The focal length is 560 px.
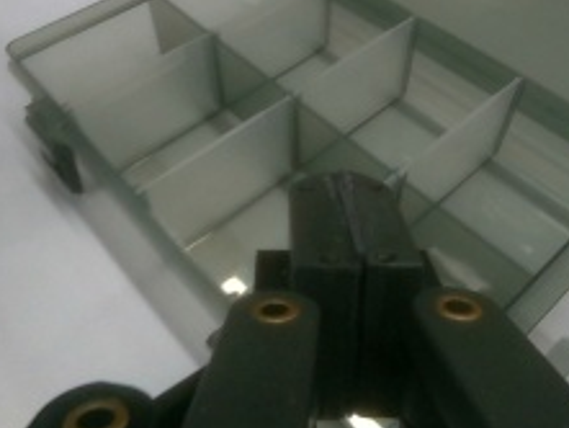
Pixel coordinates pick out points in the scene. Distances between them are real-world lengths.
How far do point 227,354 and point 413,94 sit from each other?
20.2cm

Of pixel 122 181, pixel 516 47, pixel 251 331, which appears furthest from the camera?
pixel 516 47

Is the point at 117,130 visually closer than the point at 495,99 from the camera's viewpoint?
No

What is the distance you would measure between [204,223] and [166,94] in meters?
0.054

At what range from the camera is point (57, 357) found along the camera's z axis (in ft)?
0.606

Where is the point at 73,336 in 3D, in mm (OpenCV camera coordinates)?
(-70, 40, 189)

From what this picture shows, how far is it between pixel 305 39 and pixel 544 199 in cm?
12.2

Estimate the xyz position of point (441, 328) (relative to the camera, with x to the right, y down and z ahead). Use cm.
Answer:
(1.8, 1.3, 6.6)

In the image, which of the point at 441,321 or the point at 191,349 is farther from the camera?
the point at 191,349

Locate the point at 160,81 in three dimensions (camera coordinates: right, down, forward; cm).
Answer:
(-4.7, -5.0, 20.9)

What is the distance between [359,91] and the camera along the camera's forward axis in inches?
8.56

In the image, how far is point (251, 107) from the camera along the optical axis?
222 millimetres

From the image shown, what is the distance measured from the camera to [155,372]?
0.593ft

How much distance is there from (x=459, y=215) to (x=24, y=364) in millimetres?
158

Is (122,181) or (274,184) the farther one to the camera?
(274,184)

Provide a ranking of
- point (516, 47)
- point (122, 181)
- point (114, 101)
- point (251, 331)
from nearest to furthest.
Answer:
1. point (251, 331)
2. point (122, 181)
3. point (114, 101)
4. point (516, 47)

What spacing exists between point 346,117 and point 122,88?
0.087m

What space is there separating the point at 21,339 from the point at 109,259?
0.038m

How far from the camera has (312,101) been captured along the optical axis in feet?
0.660

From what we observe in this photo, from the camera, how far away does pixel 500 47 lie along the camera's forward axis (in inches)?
10.26

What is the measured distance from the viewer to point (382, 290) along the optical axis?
75 mm

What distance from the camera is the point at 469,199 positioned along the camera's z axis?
0.211 m

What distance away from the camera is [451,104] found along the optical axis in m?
0.229
